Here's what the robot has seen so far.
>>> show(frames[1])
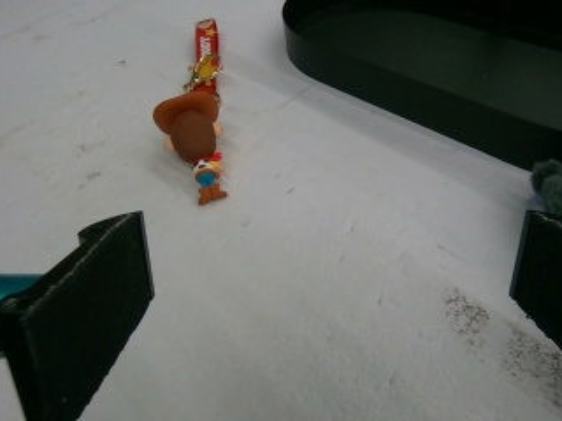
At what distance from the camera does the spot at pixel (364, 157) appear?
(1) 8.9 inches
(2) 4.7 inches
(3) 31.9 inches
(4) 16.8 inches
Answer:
(1) 8.9 inches
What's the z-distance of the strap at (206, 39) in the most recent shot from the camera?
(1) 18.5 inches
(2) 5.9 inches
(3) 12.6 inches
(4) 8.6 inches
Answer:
(3) 12.6 inches
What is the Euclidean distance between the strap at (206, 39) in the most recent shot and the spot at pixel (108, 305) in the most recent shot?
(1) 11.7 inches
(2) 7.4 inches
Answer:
(1) 11.7 inches
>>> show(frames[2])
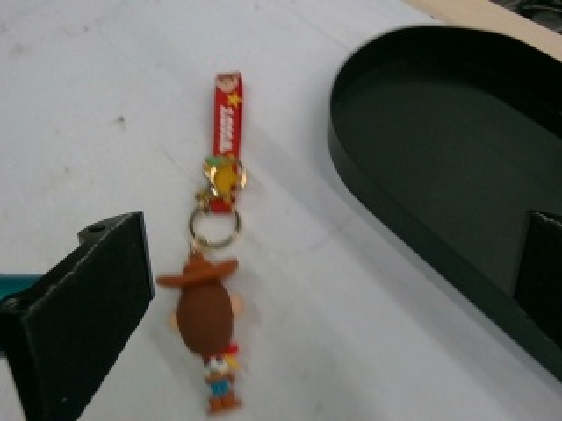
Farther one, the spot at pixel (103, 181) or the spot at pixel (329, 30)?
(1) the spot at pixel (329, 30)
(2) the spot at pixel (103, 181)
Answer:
(1) the spot at pixel (329, 30)
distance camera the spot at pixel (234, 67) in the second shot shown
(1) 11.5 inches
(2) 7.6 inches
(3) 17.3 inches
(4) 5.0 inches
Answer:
(1) 11.5 inches
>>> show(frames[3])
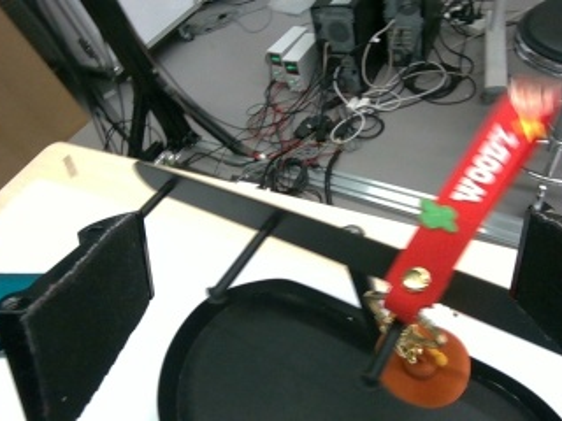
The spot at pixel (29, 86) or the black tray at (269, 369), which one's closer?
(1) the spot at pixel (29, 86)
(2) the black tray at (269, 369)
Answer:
(2) the black tray at (269, 369)
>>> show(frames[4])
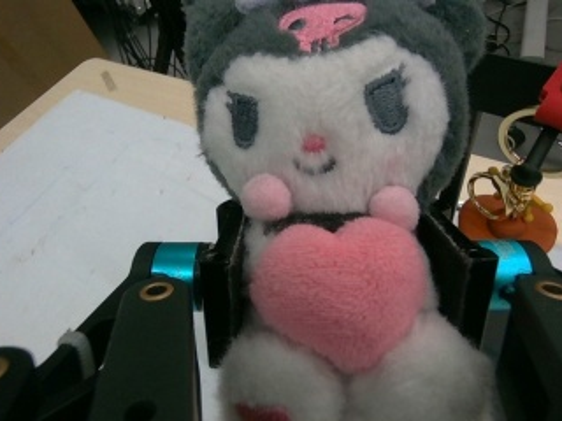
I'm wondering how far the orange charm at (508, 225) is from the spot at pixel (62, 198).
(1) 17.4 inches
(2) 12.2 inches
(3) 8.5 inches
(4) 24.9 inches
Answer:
(1) 17.4 inches
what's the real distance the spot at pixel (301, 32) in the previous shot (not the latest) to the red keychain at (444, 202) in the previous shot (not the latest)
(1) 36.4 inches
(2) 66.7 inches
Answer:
(2) 66.7 inches
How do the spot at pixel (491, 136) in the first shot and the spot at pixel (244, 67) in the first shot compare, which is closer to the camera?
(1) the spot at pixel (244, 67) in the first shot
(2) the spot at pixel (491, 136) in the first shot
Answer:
(2) the spot at pixel (491, 136) in the first shot
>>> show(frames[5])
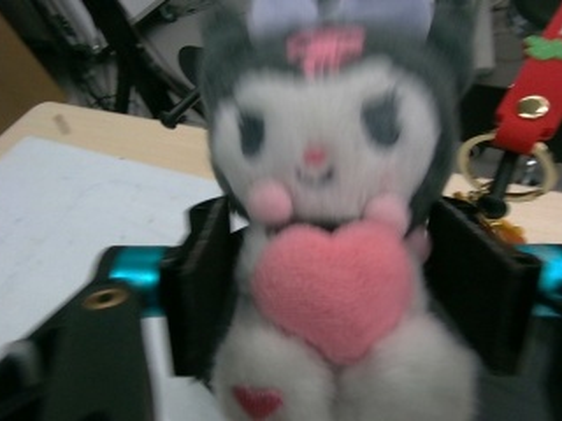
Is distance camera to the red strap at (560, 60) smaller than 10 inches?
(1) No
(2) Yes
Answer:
(2) Yes
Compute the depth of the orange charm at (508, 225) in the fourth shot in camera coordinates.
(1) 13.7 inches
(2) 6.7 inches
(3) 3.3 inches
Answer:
(2) 6.7 inches
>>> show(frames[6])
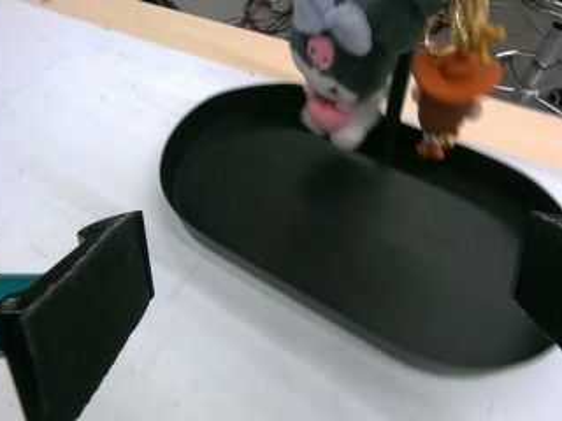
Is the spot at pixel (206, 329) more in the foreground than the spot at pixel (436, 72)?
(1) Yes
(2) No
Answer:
(2) No
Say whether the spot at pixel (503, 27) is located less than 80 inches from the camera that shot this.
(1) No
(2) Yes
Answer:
(2) Yes
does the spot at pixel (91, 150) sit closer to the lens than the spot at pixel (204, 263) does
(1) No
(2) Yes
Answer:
(1) No
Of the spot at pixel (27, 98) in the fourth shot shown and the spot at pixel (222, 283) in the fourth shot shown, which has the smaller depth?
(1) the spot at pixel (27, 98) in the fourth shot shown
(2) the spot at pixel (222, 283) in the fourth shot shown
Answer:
(2) the spot at pixel (222, 283) in the fourth shot shown
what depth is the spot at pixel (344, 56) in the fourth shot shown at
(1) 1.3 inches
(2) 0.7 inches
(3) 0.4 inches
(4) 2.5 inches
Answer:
(4) 2.5 inches
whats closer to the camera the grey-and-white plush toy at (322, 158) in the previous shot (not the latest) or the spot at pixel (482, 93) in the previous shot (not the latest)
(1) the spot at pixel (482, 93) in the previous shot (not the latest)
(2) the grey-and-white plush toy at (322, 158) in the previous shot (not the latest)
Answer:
(2) the grey-and-white plush toy at (322, 158) in the previous shot (not the latest)
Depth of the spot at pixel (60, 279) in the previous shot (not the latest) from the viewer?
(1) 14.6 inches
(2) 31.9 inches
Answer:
(1) 14.6 inches
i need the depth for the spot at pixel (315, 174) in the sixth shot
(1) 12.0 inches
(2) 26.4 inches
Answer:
(1) 12.0 inches
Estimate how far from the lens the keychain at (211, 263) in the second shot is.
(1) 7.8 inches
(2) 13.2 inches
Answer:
(1) 7.8 inches
